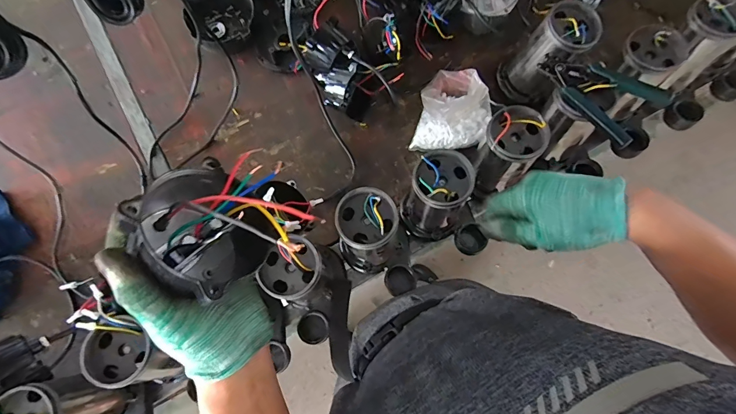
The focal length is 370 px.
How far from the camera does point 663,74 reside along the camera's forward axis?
0.581 metres

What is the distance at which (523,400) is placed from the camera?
0.239 meters

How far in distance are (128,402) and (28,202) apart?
44.0 centimetres

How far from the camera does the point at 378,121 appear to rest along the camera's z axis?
769 mm

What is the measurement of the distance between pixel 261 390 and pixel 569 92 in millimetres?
566

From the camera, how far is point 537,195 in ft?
1.191

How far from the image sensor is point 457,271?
1.522 metres

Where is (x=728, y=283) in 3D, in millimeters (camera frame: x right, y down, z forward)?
(314, 67, 326)

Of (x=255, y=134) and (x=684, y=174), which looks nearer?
(x=255, y=134)

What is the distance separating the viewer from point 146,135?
2.475 feet

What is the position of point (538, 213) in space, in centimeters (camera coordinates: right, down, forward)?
(16.6, 0.6, 36.3)

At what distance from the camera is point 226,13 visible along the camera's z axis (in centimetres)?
81.8

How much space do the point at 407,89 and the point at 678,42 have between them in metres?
0.460

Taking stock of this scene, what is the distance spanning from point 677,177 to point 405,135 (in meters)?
1.522

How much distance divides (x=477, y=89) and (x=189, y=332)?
0.589 meters

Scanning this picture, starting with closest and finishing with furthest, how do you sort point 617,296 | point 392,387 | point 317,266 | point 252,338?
point 252,338 < point 392,387 < point 317,266 < point 617,296

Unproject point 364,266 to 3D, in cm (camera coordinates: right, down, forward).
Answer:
(-0.6, 10.7, 66.1)

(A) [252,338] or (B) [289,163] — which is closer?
(A) [252,338]

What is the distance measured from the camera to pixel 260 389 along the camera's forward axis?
31.3cm

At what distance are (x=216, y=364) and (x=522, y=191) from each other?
0.316m

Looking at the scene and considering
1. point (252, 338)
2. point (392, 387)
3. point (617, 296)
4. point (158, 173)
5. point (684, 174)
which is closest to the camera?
point (252, 338)

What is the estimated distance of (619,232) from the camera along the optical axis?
333 mm

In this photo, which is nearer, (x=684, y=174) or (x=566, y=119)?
(x=566, y=119)
